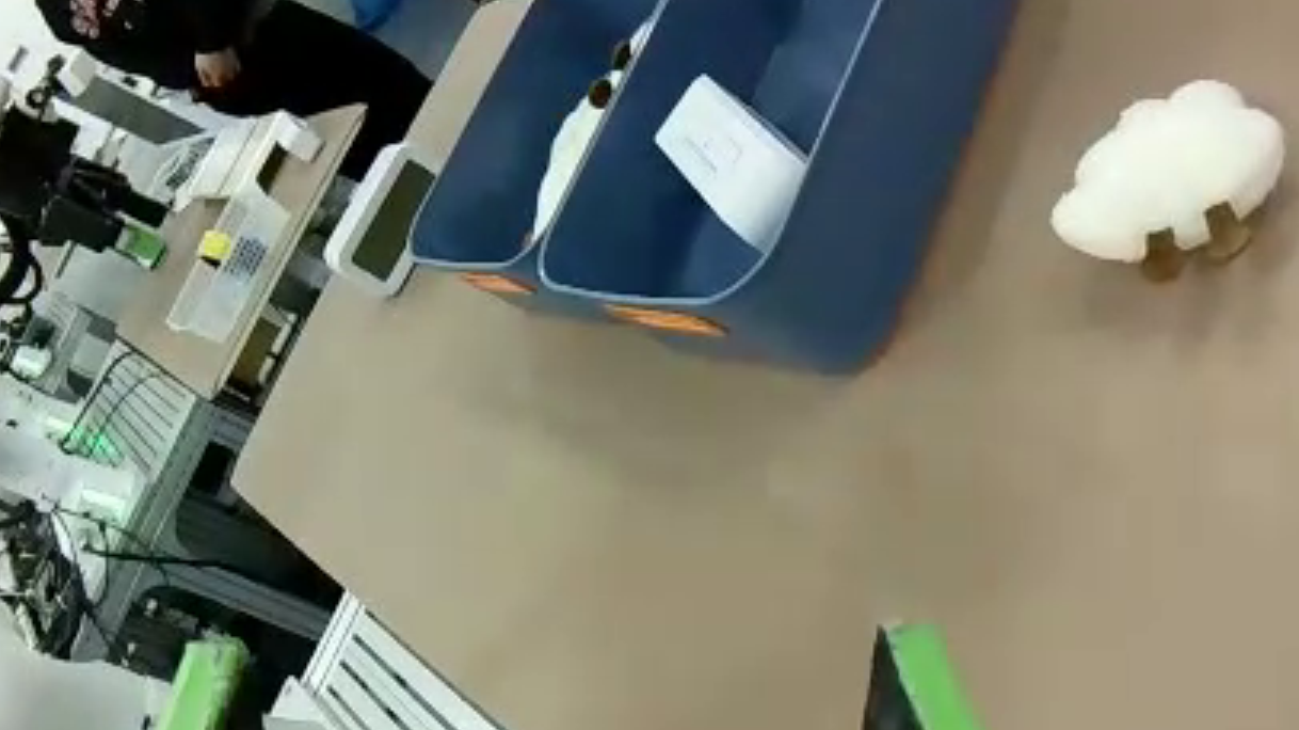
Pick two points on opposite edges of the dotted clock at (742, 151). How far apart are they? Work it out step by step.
True size ≈ 5.0 cm
Opposite edges: (703, 200), (766, 123)
Apparent size = sqrt((766 - 703)^2 + (200 - 123)^2) = 99 px
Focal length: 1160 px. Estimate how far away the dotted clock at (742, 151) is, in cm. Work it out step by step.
Distance = focal length * true size / apparent size = 1160 * 5.0 / 99 = 58.6 cm
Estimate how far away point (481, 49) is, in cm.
118.9
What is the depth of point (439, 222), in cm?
83.9
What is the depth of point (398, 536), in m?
0.849
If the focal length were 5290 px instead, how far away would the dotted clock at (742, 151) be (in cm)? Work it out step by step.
Distance = focal length * true size / apparent size = 5290 * 5.0 / 99 = 267.2 cm
